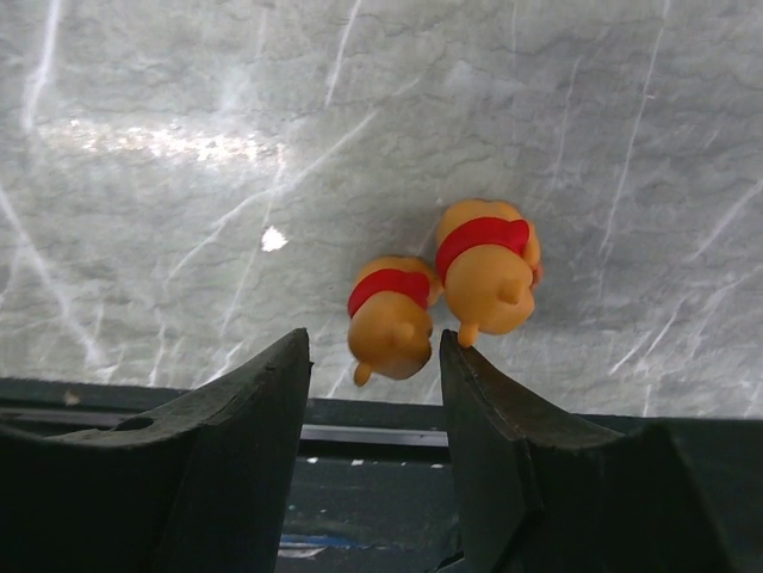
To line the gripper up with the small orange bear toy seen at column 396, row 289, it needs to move 7 mm to the right.
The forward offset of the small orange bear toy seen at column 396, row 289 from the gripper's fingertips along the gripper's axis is 11 mm.
